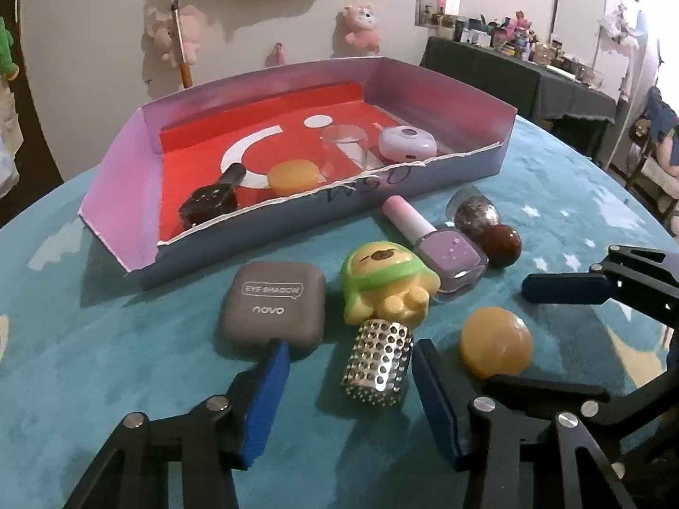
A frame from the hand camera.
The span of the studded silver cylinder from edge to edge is 0.02 m.
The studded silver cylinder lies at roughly 0.11 m from the camera.
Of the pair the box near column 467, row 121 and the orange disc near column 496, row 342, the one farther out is the box.
